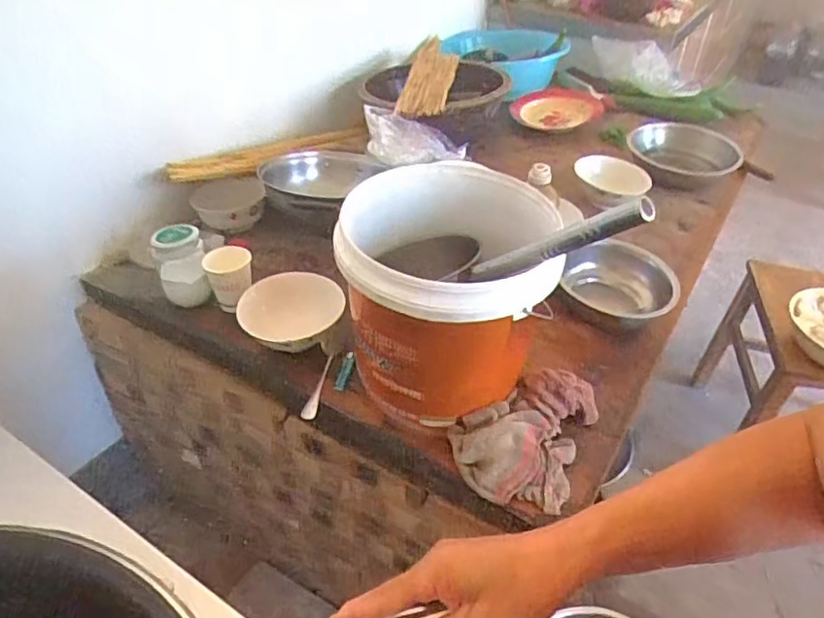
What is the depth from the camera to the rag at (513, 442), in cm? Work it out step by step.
Edges: (454, 423), (595, 423)
Physical size across the view ≈ 18.1 cm
Apparent size = 595 − 454 = 141 px
Focal length ≈ 610 px
Depth = focal length × physical size ÷ apparent size = 610 × 18.1 ÷ 141 = 78.3 cm
